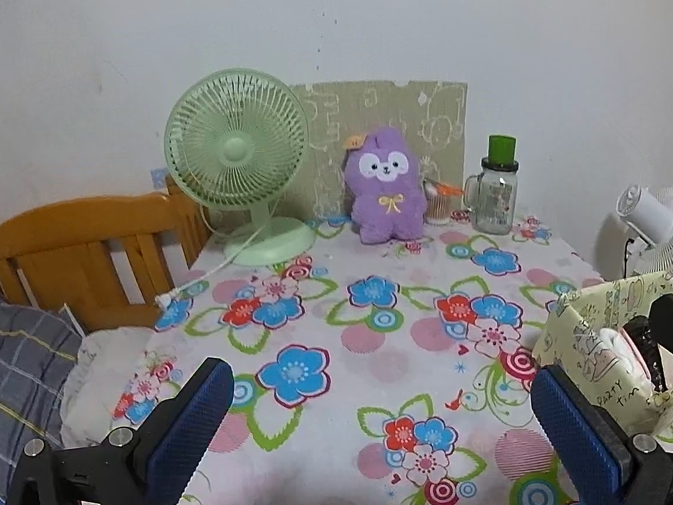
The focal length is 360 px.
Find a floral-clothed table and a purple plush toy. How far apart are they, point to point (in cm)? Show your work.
Floral-clothed table: at (353, 347), depth ≈ 41.9 cm
Purple plush toy: at (385, 190), depth ≈ 63.2 cm
Difference in the image plane ≈ 23.2 cm
Depth difference = 63.2 − 41.9 = 21.3 cm
Distance = √(difference in the image plane² + depth difference²) = √(23.2² + 21.3²) = 31.5 cm
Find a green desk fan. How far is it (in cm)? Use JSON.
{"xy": [239, 155], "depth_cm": 45.7}
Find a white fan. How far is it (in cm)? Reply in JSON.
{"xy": [662, 231], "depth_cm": 68.2}
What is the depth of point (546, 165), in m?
0.778
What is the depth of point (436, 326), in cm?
44.8
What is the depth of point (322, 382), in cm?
37.0
